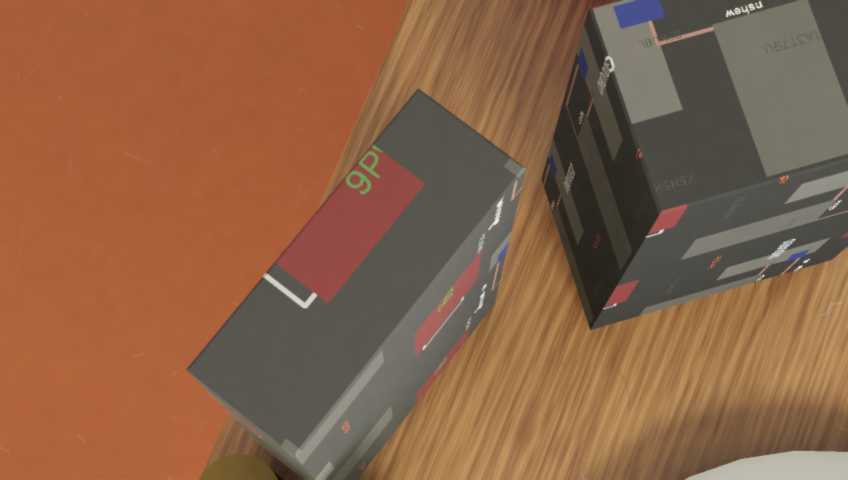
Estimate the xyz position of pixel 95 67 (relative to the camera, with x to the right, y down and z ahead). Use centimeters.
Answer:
(-33.6, -17.7, 156.4)

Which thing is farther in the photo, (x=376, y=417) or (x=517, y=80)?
(x=517, y=80)

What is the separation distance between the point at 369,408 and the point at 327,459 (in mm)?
20

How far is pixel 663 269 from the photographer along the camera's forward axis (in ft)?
1.642

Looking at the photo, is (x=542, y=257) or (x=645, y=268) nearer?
(x=645, y=268)

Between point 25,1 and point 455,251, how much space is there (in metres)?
1.279

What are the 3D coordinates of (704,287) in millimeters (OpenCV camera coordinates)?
(104, 18, 565)

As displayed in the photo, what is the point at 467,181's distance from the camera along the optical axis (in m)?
0.404

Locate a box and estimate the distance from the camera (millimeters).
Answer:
(700, 149), 418 millimeters

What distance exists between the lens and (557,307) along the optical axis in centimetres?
58.8

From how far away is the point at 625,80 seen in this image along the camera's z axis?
0.423 meters

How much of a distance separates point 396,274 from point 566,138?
141 mm

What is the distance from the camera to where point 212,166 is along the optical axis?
154.0 cm

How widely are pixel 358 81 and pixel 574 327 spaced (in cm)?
100.2

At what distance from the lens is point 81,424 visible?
4.851ft

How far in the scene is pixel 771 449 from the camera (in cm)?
57.6

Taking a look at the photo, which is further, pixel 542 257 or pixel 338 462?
pixel 542 257

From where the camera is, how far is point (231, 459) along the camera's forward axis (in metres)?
0.529
